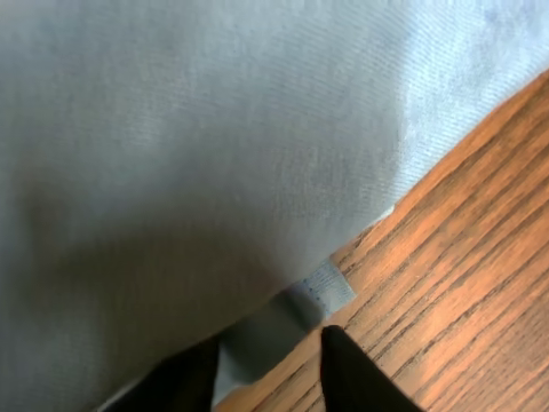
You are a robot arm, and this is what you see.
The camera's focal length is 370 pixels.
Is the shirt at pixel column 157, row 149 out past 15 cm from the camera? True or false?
False
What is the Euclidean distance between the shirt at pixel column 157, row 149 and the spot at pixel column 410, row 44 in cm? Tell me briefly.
Estimated: 6.4 cm.
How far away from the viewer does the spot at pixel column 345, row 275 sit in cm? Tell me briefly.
The depth is 10.5 cm.
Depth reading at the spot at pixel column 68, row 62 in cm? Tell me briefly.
The spot at pixel column 68, row 62 sits about 8.5 cm away.
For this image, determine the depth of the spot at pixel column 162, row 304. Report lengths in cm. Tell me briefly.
It's about 9.4 cm away.
